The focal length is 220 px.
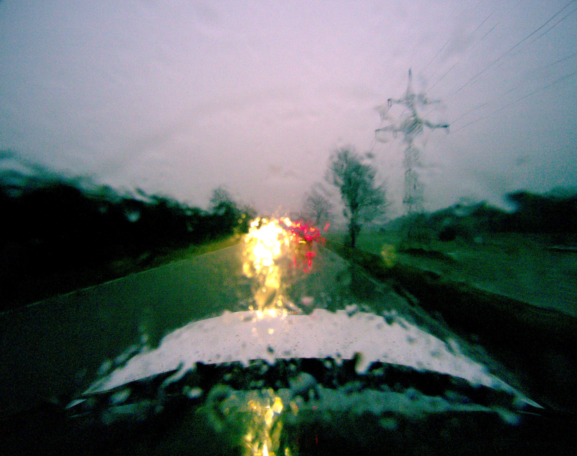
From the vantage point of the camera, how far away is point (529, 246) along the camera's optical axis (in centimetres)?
4664

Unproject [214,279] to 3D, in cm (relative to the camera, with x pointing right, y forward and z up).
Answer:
(-233, 643, -156)

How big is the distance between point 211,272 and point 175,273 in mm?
1158

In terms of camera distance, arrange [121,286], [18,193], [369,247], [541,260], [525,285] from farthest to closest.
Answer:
[541,260], [525,285], [18,193], [369,247], [121,286]

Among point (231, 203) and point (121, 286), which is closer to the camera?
point (121, 286)

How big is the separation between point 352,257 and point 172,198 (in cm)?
2219

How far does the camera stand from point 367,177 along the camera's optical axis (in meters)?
21.1

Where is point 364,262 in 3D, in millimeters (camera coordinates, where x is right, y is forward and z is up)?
(2934, 8772, -1451)

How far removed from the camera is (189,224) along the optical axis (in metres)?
20.6

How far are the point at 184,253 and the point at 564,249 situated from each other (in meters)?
63.6

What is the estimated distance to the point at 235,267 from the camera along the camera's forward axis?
8422 millimetres

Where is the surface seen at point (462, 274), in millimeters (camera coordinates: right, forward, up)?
(17026, 21563, -4710)

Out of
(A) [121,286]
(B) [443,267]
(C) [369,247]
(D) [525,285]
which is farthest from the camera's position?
(B) [443,267]

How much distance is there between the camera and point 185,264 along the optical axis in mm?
9245

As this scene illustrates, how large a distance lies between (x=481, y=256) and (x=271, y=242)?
32927mm

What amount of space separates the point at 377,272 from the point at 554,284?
21.3 meters

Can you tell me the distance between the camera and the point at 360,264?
29.0 ft

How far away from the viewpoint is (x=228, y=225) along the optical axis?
107ft

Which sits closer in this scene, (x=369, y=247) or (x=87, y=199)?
(x=369, y=247)

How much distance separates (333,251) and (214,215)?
2325 centimetres

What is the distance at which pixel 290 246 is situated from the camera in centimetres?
1599

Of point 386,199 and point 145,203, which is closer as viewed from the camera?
point 145,203

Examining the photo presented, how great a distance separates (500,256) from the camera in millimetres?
33405
